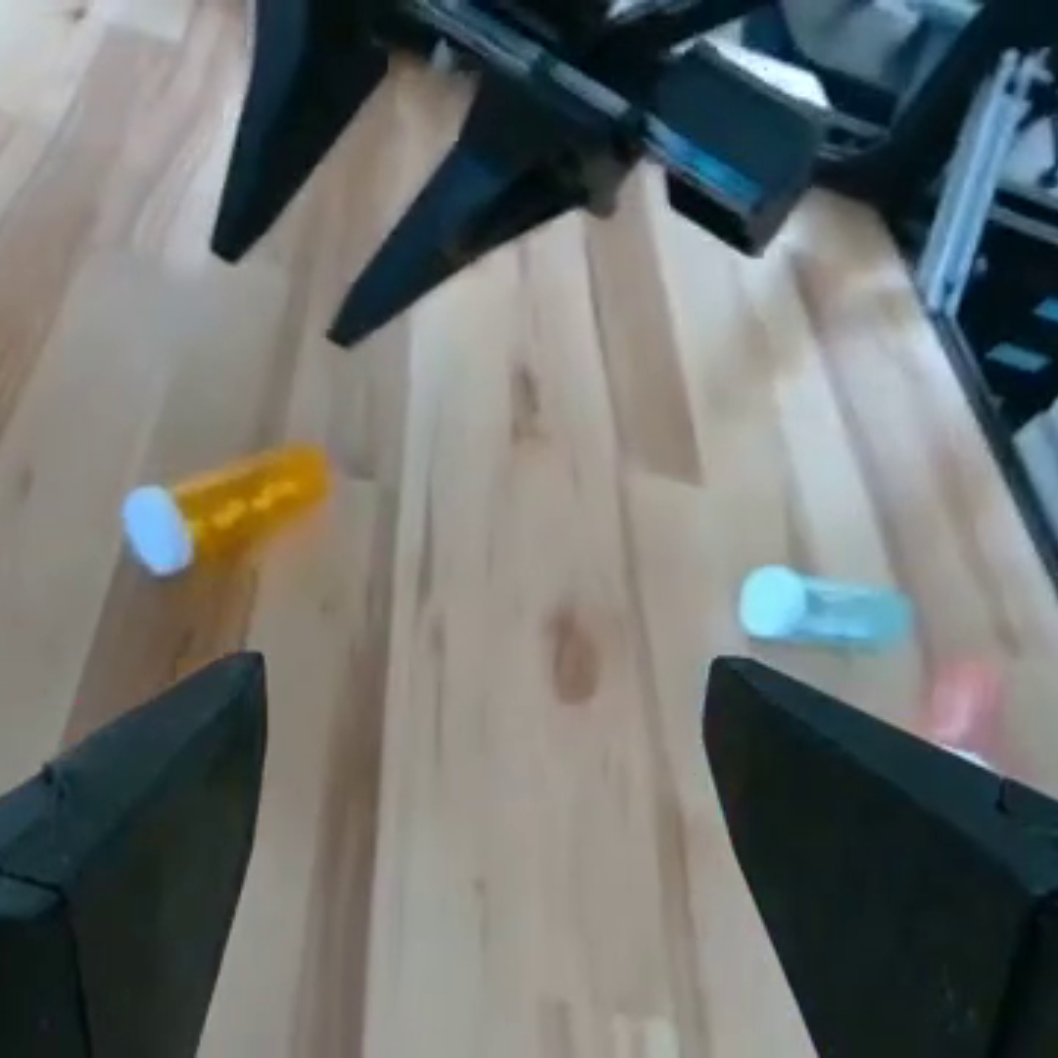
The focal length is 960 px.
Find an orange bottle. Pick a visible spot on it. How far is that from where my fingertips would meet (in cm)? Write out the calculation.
Where the fingertips would meet: at (505, 703), depth ≈ 11.0 cm
Orange bottle: at (198, 518), depth ≈ 28.9 cm
Ahead = object depth - fingertip depth = 28.9 - 11.0 = 17.9 cm
Right of the fingertips ≈ -7.7 cm
Down from the fingertips ≈ -2.5 cm
Distance = √(ahead² + right² + down²) = √(17.9² + (-7.7)² + (-2.5)²) = 19.6 cm
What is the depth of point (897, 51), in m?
2.110
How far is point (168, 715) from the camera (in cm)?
8.6
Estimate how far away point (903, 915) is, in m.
0.072
